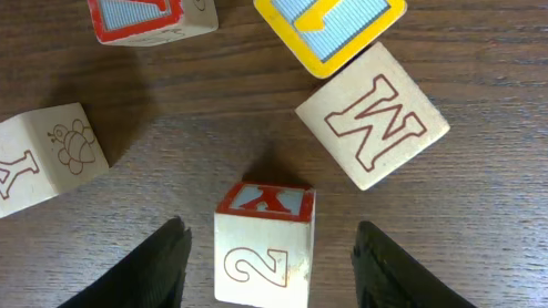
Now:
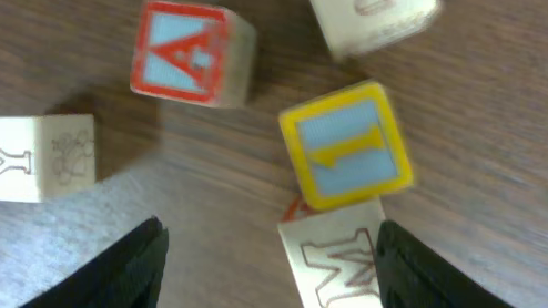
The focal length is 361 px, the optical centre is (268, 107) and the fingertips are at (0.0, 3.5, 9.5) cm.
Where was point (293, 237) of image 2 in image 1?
[314, 115]
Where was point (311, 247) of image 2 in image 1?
[335, 117]
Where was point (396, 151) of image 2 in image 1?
out of view
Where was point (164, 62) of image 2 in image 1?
[119, 2]
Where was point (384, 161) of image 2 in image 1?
out of view
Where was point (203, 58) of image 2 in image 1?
out of view
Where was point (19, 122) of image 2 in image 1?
[6, 125]
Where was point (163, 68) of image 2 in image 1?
[121, 8]
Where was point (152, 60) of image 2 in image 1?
[107, 5]
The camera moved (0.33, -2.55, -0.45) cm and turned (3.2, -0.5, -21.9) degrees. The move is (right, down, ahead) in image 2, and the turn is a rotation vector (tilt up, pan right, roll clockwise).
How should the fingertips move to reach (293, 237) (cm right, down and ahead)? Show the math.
In image 1: (314, 115)
Lens distortion: small
Without the rotation = (314, 115) rotated by (-3.2, 0.5, 21.9) degrees = (307, 152)
Parallax in y = 152 - 237 = -85 px
Pixels from centre = 152 - 107 = 45 px
Depth = (focal length * move down - pixels from centre * move ahead) / parallax = (361 * (-2.55) - 45 * (-0.45)) / (-85) = (-920.55 - (-20.25)) / (-85) = -900.3 / (-85) = 10.6 cm
Right of the camera = (x - centre x) * depth / focal length = (293 - 268) * 10.6 / 361 = 0.7 cm
Down from the camera = (y - centre y) * depth / focal length = (237 - 107) * 10.6 / 361 = 3.8 cm
From the fingertips = (right, down, depth) - fingertips = (0.7, 3.8, 10.6) - (0.0, 3.5, 9.5) = (0.7, 0.3, 1.1) cm
If I closed now, would that point be between the fingertips? maybe
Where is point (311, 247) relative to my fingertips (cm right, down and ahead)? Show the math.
In image 1: (335, 117)
Lens distortion: small
Without the rotation = (335, 117) rotated by (-3.2, 0.5, 21.9) degrees = (326, 162)
Parallax in y = 162 - 247 = -85 px
Pixels from centre = 162 - 107 = 55 px
Depth = (focal length * move down - pixels from centre * move ahead) / parallax = (361 * (-2.55) - 55 * (-0.45)) / (-85) = (-920.55 - (-24.75)) / (-85) = -895.8 / (-85) = 10.5 cm
Right of the camera = (x - centre x) * depth / focal length = (311 - 268) * 10.5 / 361 = 1.3 cm
Down from the camera = (y - centre y) * depth / focal length = (247 - 107) * 10.5 / 361 = 4.1 cm
From the fingertips = (right, down, depth) - fingertips = (1.3, 4.1, 10.5) - (0.0, 3.5, 9.5) = (1.3, 0.6, 1.0) cm
If I closed now, would that point be between the fingertips? maybe
